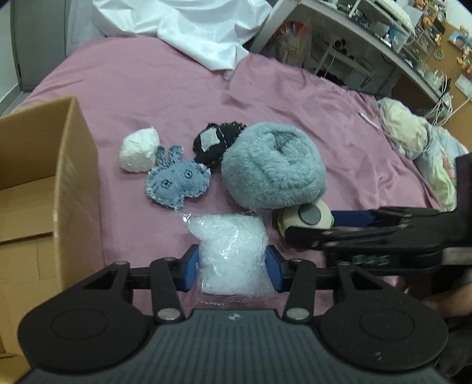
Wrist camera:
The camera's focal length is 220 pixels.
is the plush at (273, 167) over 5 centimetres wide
yes

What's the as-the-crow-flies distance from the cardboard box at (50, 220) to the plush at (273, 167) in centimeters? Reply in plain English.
I'd say 21.4 centimetres.

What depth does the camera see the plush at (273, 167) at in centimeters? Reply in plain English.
The camera is 17.5 centimetres from the plush at (273, 167).

